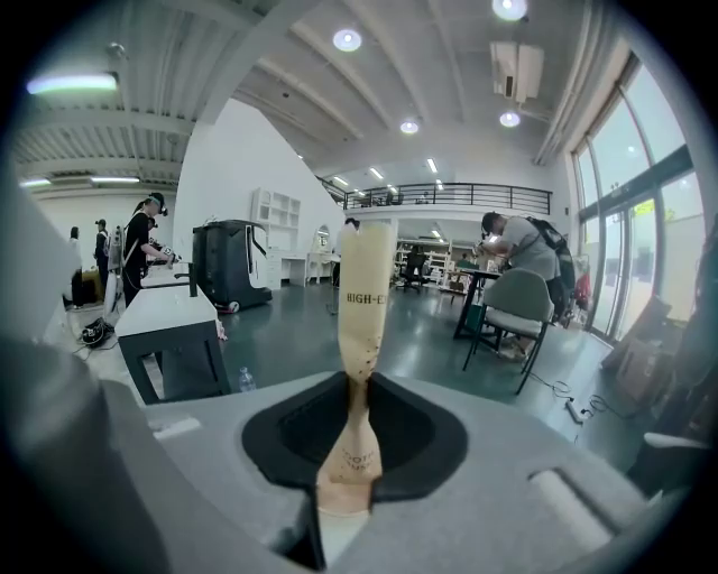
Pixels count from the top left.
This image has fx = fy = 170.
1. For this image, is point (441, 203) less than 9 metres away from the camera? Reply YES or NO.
YES.
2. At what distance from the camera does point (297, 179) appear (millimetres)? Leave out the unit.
3347
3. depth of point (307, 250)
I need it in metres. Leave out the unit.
4.007
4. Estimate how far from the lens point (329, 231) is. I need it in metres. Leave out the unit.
4.577
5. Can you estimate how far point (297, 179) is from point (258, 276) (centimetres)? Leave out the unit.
274.5
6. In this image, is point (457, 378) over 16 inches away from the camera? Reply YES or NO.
YES.
